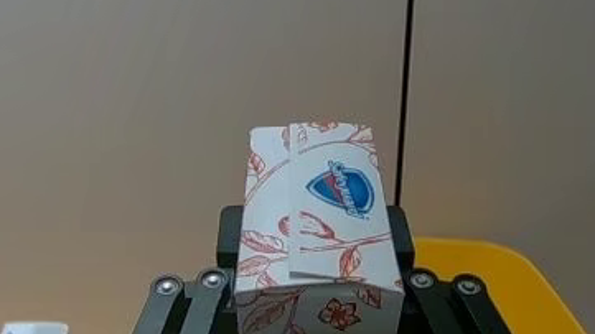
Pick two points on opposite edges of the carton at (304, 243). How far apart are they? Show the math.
Physical size ≈ 3.5 cm
Edge pixels: (238, 246), (392, 240)
Size in pixels = √((392 − 238)² + (246 − 240)²) = 154 px
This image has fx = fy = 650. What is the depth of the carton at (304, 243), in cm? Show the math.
Distance from the camera = focal length × physical size / size in pixels = 650 × 3.5 / 154 = 14.8 cm
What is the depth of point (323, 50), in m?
0.419
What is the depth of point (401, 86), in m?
0.425
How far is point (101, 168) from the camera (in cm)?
43.9
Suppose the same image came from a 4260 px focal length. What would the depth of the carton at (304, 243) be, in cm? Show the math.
Distance from the camera = focal length × physical size / size in pixels = 4260 × 3.5 / 154 = 96.8 cm
